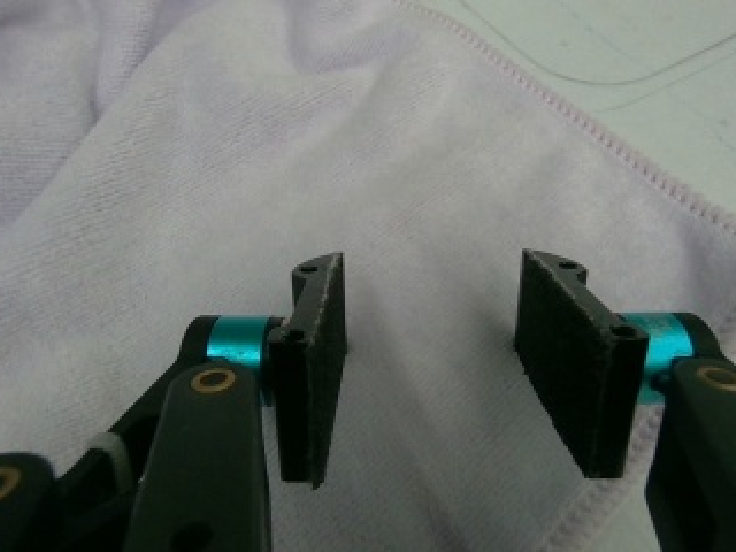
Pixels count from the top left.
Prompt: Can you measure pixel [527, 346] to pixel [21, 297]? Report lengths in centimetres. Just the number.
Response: 10.0

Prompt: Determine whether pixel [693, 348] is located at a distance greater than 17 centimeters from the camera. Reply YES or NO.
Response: NO

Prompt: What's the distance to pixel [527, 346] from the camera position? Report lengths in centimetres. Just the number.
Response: 9.5

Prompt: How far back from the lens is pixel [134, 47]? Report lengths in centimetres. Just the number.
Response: 15.5

